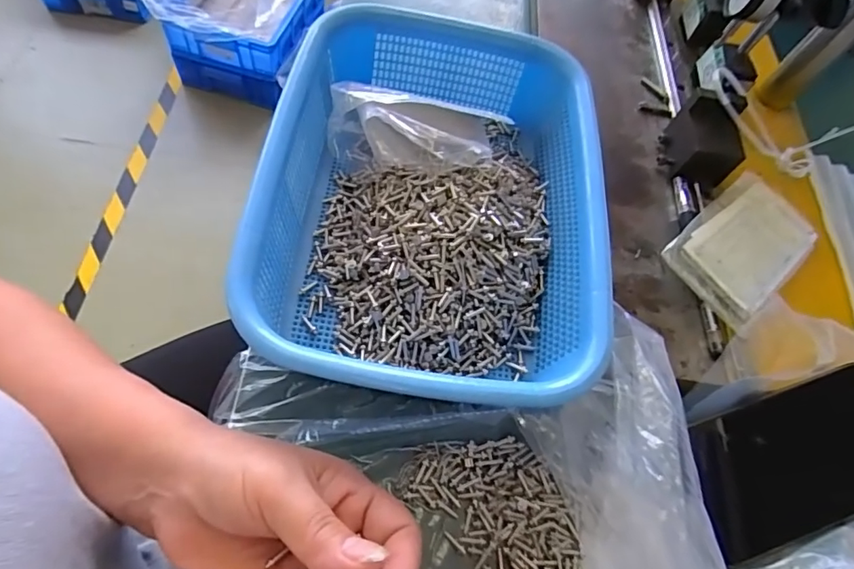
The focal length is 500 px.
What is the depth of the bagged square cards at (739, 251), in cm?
36.5
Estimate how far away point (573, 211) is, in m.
0.31
